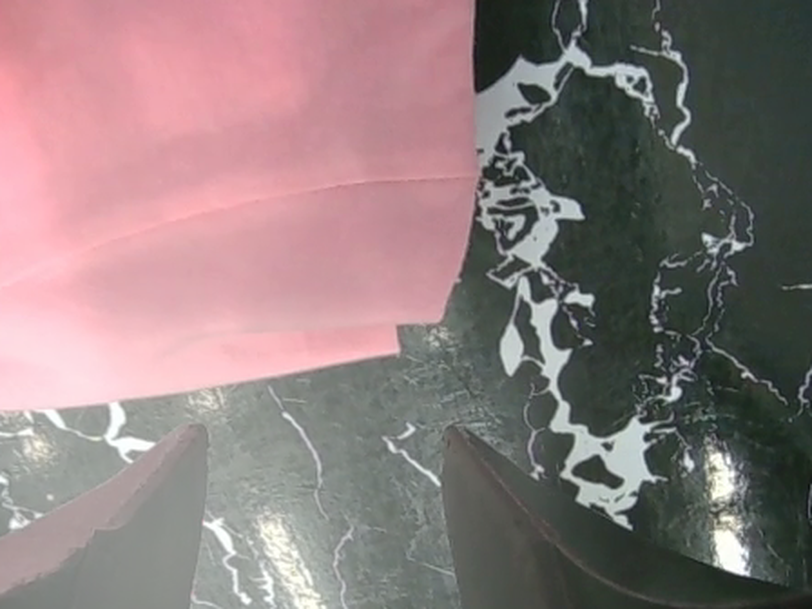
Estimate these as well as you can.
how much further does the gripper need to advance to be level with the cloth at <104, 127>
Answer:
2.8 inches.
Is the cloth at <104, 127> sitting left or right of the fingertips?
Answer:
Left.
